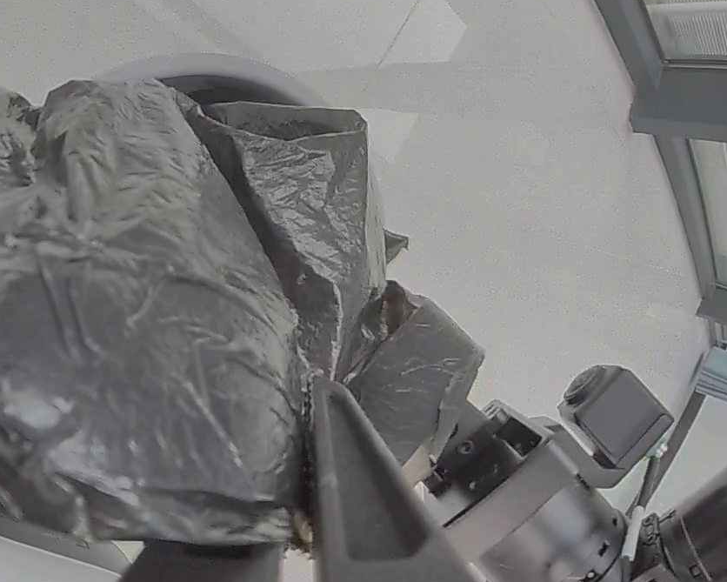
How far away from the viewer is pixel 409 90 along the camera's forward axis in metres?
0.542

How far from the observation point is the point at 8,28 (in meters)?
0.263

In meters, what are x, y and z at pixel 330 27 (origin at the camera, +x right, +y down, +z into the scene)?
(-0.031, -0.291, 0.444)

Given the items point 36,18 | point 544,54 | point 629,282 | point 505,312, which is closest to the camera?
point 36,18

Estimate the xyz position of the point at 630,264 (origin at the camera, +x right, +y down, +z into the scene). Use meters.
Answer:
(0.745, -0.037, 1.207)

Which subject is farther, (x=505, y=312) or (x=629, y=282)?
(x=629, y=282)

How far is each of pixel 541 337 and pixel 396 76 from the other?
2.240 ft

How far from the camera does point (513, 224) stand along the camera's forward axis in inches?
30.67

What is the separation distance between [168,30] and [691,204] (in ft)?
5.229

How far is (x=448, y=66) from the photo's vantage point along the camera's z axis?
0.567 m

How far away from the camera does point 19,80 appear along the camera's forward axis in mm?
289

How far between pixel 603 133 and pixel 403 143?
577 millimetres

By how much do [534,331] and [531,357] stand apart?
0.232 ft

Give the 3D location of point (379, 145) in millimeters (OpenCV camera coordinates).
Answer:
(23, -179, 549)

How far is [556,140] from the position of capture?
0.781m

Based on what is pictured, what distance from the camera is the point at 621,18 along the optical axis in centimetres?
74.6

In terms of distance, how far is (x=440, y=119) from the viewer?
0.591 m

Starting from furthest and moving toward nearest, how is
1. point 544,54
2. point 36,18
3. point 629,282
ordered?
point 629,282
point 544,54
point 36,18

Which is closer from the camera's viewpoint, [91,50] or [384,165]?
[91,50]

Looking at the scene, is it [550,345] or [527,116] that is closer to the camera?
[527,116]

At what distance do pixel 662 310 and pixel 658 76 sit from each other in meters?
0.977

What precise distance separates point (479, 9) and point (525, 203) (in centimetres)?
34.5

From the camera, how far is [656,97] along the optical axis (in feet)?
2.957
